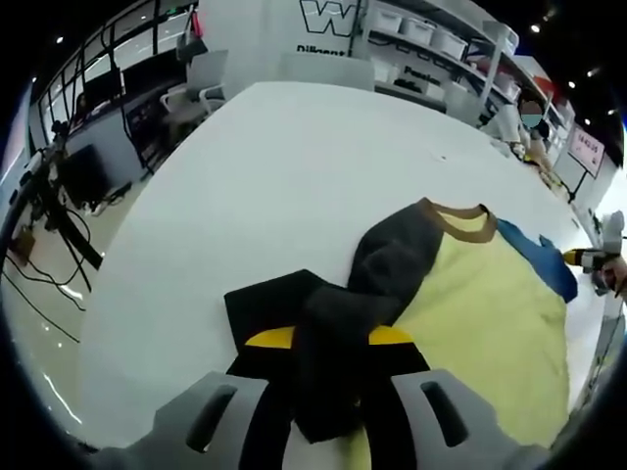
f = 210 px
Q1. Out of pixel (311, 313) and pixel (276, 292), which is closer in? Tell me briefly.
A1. Pixel (311, 313) is closer.

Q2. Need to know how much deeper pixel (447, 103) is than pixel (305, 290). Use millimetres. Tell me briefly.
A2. Looks like 1433 millimeters.

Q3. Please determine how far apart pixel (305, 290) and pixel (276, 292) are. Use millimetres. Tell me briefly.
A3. Close to 18 millimeters.

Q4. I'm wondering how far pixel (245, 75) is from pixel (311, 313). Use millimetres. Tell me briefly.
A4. 1828 millimeters

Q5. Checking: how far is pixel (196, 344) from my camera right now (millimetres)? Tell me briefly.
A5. It's about 110 millimeters away.

